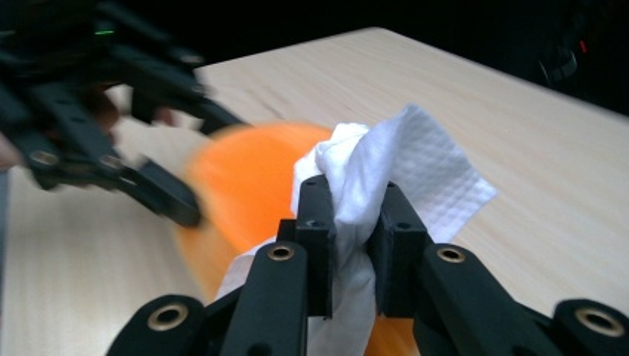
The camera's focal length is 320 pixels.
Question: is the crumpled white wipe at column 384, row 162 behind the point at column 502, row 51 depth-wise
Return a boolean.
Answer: False

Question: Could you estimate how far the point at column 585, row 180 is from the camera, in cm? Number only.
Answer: 29.8

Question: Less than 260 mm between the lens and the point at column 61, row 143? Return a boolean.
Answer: True

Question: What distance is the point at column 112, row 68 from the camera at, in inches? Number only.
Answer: 6.6

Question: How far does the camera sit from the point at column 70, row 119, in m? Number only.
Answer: 0.139

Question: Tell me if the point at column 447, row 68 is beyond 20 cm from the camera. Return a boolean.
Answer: True

